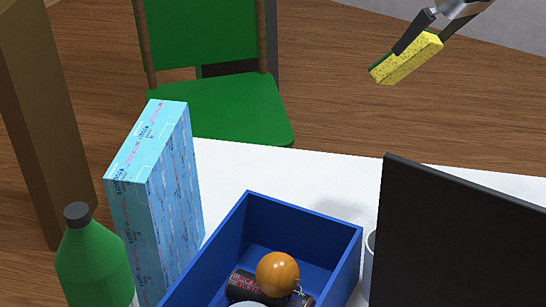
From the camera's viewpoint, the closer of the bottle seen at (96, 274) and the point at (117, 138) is the bottle seen at (96, 274).
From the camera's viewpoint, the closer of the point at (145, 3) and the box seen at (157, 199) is the box seen at (157, 199).
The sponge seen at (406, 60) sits 1.023 m from the camera.
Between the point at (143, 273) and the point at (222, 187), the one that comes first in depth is the point at (143, 273).
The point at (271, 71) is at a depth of 2.479 m.
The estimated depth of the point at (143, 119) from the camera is 0.954 m.
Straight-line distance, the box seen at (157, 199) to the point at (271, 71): 1.627 m.
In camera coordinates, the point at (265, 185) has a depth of 1.259 m.
